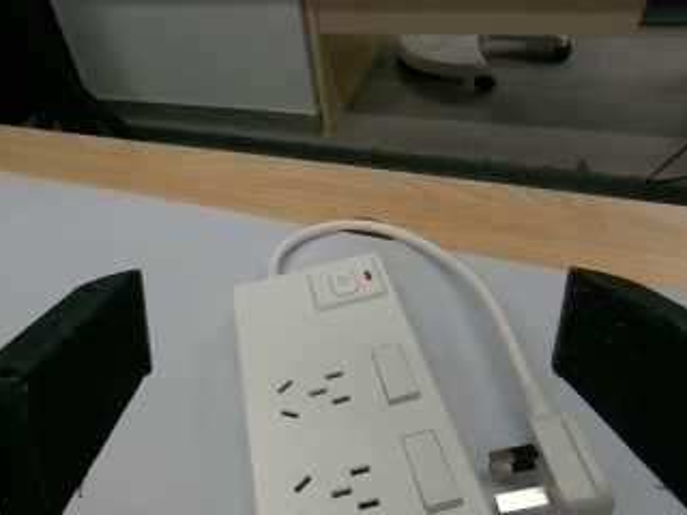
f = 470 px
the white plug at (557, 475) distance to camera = 6.7 in.
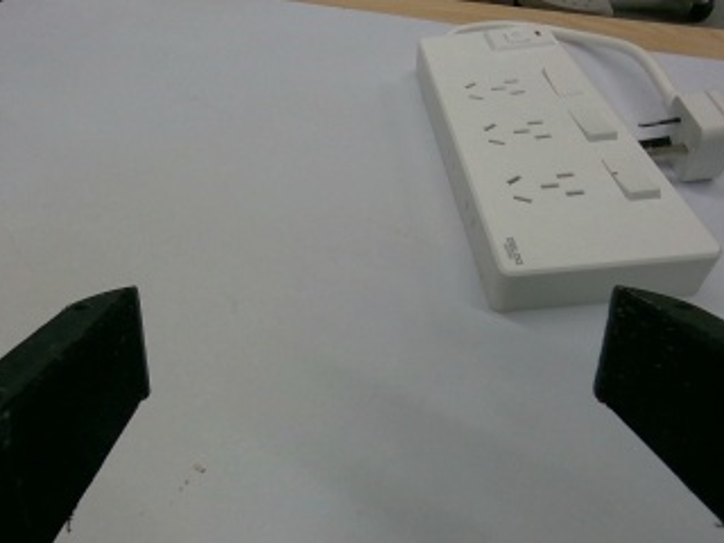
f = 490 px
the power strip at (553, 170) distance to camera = 9.3 in.
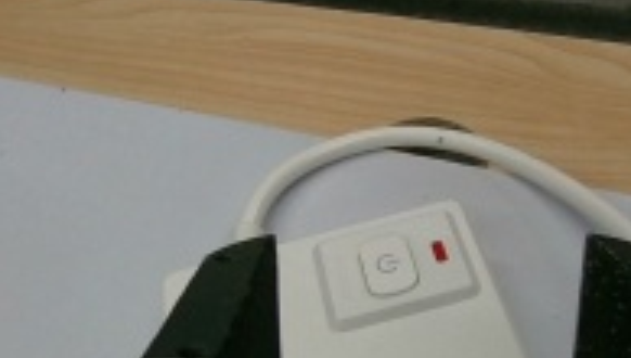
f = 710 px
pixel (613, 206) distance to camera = 7.7 in.
